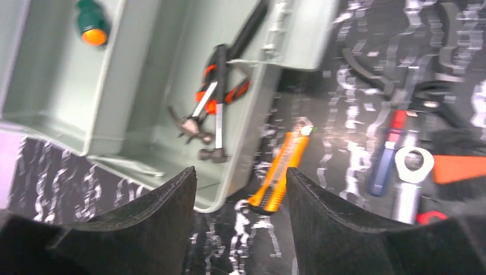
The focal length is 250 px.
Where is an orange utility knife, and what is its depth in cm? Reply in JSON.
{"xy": [263, 201], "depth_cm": 33.1}
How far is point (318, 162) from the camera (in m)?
0.326
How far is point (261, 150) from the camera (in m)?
0.357
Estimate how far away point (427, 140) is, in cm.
28.2
